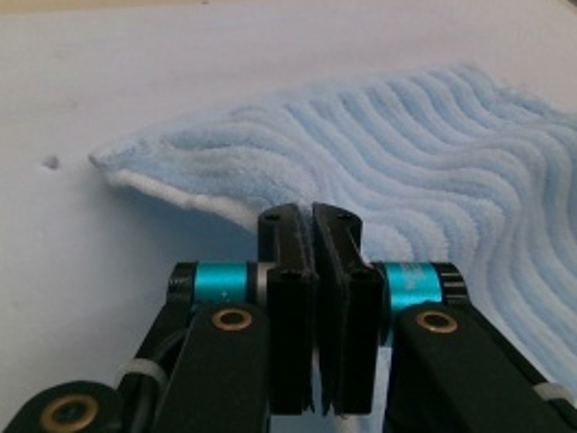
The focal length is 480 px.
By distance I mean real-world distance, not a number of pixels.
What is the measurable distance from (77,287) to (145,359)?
86 millimetres

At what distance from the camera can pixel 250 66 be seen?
24.5 cm

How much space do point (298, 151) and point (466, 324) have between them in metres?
0.125

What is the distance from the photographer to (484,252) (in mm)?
192

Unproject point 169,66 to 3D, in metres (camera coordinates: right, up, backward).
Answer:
(-0.057, 0.071, -0.223)

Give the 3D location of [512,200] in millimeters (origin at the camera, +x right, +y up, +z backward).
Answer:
(92, 7, -201)

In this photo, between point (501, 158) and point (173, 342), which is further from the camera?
point (501, 158)

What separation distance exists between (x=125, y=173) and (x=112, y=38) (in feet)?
0.317

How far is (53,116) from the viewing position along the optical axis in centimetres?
18.0

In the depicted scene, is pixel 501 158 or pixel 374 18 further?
pixel 374 18

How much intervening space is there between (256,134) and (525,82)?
9.78 inches

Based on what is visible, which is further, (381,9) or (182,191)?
(381,9)

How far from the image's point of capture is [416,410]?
0.225 ft

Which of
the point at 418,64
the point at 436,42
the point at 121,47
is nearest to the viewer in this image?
the point at 121,47

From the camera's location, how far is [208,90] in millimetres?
221

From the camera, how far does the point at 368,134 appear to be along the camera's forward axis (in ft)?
0.717

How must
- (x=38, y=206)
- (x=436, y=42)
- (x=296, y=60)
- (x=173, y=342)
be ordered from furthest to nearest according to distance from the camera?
(x=436, y=42) → (x=296, y=60) → (x=38, y=206) → (x=173, y=342)

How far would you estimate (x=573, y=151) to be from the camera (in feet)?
0.740

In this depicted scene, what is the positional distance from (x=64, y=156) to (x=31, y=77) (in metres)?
0.046

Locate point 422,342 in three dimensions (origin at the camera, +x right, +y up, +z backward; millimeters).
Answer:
(19, -18, -68)

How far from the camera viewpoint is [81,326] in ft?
0.439

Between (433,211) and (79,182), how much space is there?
133 mm

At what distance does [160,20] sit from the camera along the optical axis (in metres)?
0.245
